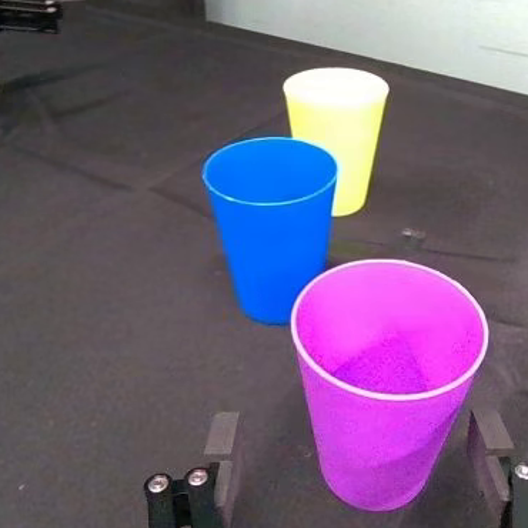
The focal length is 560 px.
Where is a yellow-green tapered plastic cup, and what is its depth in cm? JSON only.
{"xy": [336, 136], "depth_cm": 33.3}
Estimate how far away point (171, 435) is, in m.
0.242
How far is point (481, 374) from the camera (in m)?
0.271
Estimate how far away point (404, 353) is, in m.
0.228
